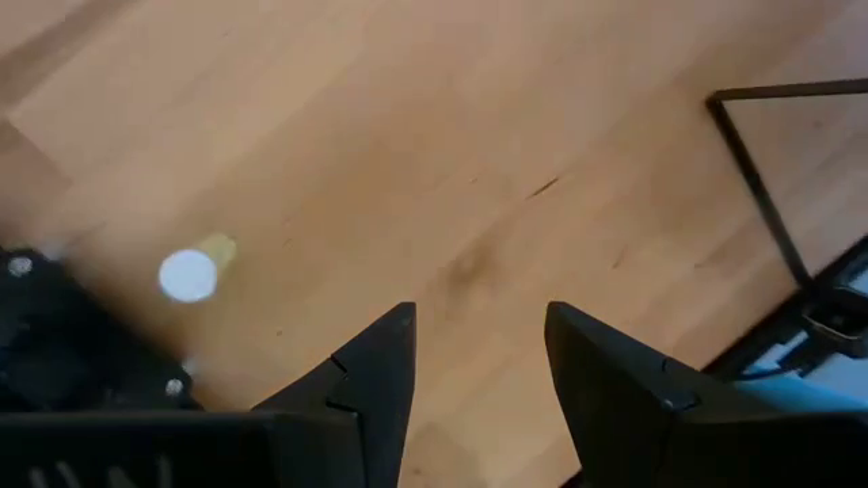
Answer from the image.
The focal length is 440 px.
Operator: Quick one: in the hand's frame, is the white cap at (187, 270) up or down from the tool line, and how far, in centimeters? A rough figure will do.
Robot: Down: 3 cm
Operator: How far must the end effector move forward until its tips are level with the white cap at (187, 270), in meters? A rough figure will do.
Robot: About 0.11 m
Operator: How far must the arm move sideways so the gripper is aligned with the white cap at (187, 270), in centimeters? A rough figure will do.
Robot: Left: 14 cm
